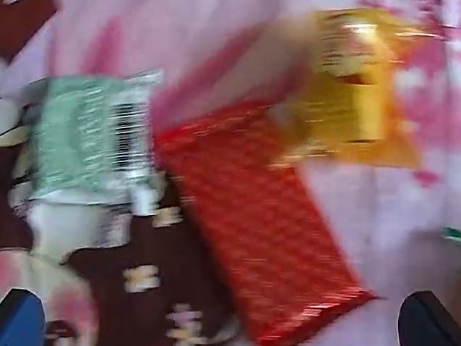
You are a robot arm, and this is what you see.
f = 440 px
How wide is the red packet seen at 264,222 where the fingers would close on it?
Approximately 5.1 cm.
